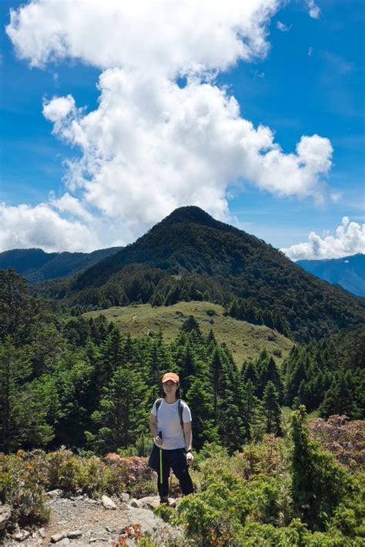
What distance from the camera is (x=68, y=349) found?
6406 centimetres

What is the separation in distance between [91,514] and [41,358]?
47824 millimetres

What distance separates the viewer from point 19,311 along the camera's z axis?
164ft

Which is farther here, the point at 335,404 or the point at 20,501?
the point at 335,404

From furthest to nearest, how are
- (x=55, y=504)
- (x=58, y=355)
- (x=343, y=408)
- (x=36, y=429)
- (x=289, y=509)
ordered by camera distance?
(x=58, y=355) → (x=343, y=408) → (x=36, y=429) → (x=55, y=504) → (x=289, y=509)

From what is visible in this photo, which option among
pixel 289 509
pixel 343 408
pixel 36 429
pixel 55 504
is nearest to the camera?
pixel 289 509

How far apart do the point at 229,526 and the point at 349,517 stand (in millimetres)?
1918

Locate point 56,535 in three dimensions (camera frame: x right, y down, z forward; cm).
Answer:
(-231, 481, 635)

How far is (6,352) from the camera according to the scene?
27.3m

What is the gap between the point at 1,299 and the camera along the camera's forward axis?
4881 cm

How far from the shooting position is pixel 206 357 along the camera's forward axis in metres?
53.2

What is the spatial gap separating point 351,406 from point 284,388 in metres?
27.3

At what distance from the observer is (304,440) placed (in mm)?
6305

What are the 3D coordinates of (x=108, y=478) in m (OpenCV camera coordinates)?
(-1.84, 5.09, 8.55)

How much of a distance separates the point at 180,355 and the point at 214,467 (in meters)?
35.0

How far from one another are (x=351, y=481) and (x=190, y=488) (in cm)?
296

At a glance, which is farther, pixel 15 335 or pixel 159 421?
pixel 15 335

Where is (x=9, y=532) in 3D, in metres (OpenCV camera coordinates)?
(-3.11, 4.67, 6.22)

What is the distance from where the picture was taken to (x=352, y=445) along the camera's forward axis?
12.0m

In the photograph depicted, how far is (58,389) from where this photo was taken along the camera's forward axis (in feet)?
128

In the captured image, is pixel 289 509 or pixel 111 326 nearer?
pixel 289 509

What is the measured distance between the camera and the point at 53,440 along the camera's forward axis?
122ft

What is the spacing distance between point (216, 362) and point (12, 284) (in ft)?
99.4
